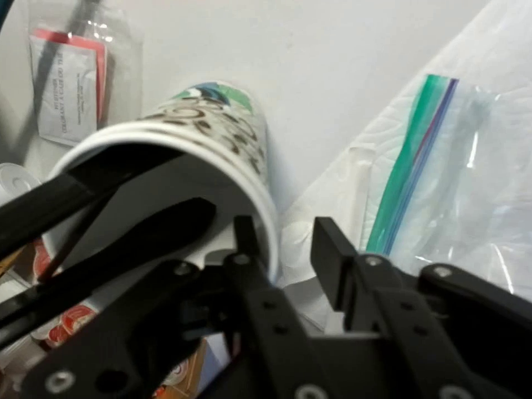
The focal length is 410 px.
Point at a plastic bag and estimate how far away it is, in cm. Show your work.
Pixel: (83, 40)
Endpoints: (33, 72), (141, 72)
Apparent size = 141 - 33 = 108 px
Actual size ~ 6.8 cm
Distance = focal length * actual size / apparent size = 410 * 6.8 / 108 = 25.8 cm
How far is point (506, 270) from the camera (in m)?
0.251
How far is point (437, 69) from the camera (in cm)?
21.3
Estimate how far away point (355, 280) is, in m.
0.122
